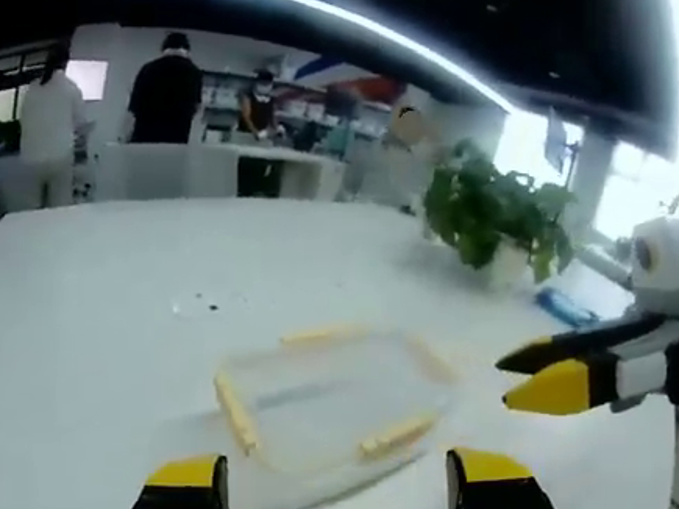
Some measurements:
(1) Which is at a greater distance from the camera, the spot at 564,108 or the spot at 562,83?
Solution: The spot at 564,108.
(2) From this vantage point, how far off is the spot at 159,375?
Solution: 26.8 cm.
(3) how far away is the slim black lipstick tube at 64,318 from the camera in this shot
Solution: No slim black lipstick tube in view.
